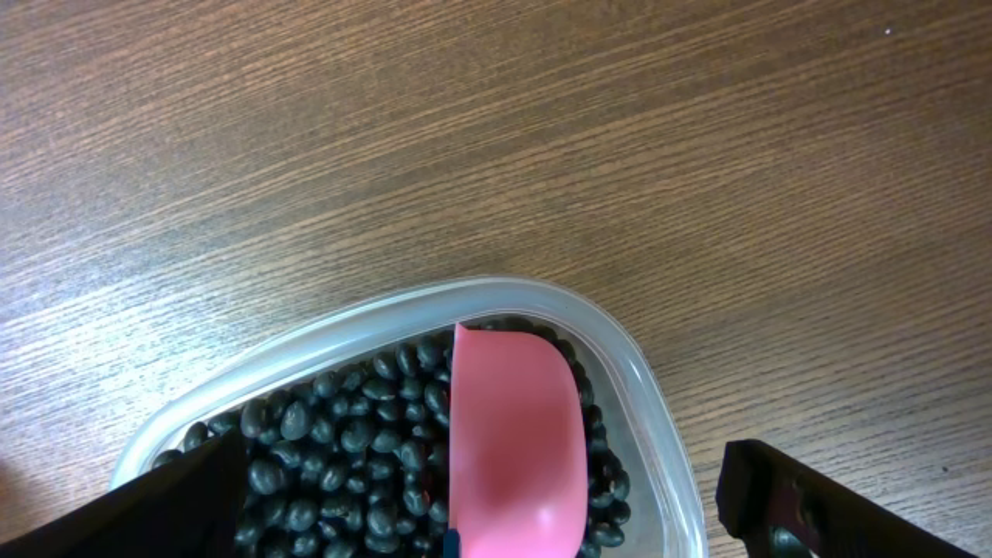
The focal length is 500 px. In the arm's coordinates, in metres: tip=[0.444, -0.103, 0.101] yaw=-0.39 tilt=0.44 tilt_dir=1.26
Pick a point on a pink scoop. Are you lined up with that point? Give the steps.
Pink scoop: pixel (518, 496)
Going straight down, the gripper lands at: (496, 412)
Offset right in the image ≈ 0.006 m
Offset up in the image ≈ -0.020 m
Image right, in the arm's axes = (cos(yaw), sin(yaw)) = (cos(-0.39), sin(-0.39)) = (0.925, -0.380)
Image up, in the arm's axes = (-sin(yaw), cos(yaw)) = (0.380, 0.925)
Move = offset right × image right + offset up × image up = 0.006 × (0.925, -0.380) + (-0.020) × (0.380, 0.925) = (-0.002, -0.021) m
New position = tip + move = (0.444, -0.103) + (-0.002, -0.021) = (0.442, -0.124) m
Length of the move = √((-0.002)² + (-0.021)²) = 0.021 m
Lined up (within 0.02 m)? 0.021 ≥ 0.02, so no
